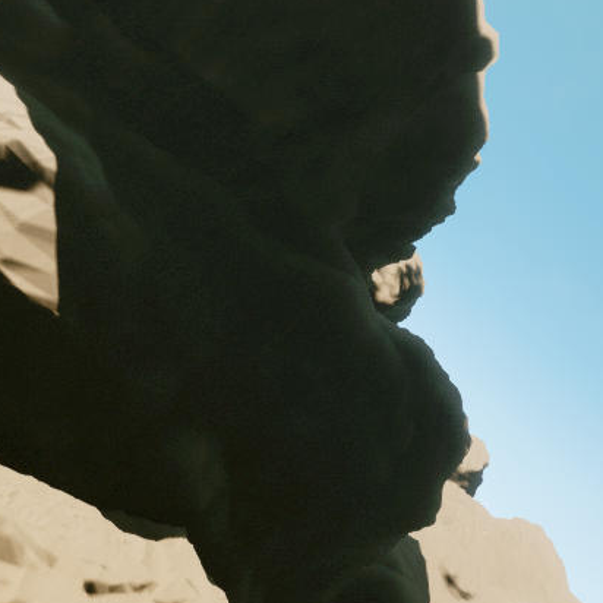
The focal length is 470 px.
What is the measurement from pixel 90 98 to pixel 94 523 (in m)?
19.1

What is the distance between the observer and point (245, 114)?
1182 inches

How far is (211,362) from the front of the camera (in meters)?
25.7

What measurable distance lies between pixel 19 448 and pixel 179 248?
36.4ft

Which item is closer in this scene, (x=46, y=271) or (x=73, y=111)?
(x=46, y=271)

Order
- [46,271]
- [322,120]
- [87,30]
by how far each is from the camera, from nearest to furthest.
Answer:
[46,271], [87,30], [322,120]

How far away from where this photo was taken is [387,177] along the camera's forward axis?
3694 cm

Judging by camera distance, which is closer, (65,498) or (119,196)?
(65,498)

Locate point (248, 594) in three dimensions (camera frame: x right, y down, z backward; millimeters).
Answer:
(-2717, 15138, -23071)

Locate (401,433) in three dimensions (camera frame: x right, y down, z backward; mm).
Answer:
(6416, 8482, -28419)

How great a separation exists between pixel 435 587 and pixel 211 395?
6123 cm

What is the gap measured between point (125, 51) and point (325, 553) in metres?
28.8

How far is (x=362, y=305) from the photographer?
3249 centimetres

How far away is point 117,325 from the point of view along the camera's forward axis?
20.6m

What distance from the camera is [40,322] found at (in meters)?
17.7

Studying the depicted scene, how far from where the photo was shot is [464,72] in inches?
1355

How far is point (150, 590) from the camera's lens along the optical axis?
43.8 ft

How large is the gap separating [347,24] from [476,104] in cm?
1468

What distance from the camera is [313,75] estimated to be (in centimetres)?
2813

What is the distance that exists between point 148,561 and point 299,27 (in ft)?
86.3

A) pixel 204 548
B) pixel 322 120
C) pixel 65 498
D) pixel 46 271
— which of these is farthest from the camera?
pixel 322 120

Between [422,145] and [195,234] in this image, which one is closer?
[195,234]

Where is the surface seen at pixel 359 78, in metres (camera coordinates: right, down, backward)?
(3.58, -12.77, -28.72)
